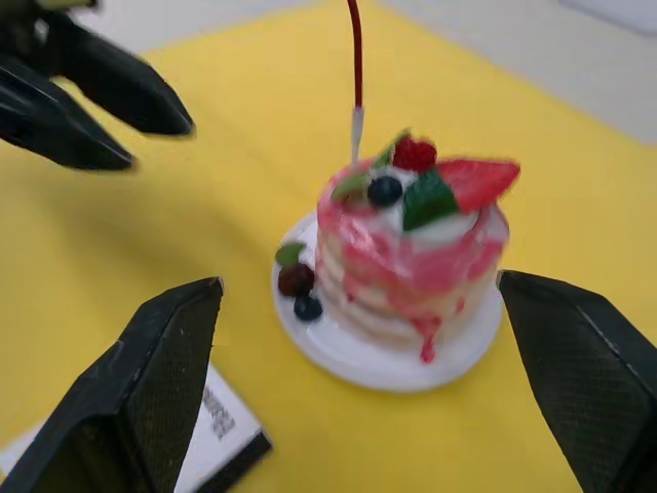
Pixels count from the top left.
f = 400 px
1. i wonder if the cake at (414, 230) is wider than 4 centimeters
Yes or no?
Yes.
